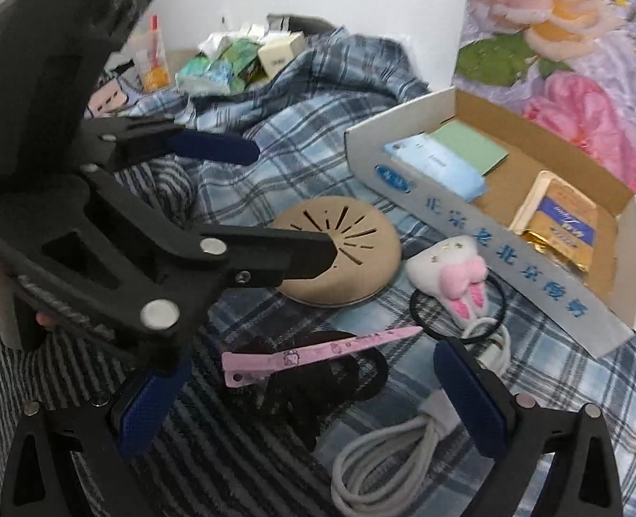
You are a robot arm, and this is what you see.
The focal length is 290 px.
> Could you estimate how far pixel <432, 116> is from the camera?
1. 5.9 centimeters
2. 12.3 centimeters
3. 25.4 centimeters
3.
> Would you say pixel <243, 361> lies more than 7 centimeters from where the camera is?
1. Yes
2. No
1.
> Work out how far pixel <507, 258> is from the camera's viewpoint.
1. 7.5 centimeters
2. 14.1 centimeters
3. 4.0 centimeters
2.
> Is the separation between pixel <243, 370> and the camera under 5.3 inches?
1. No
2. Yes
2.
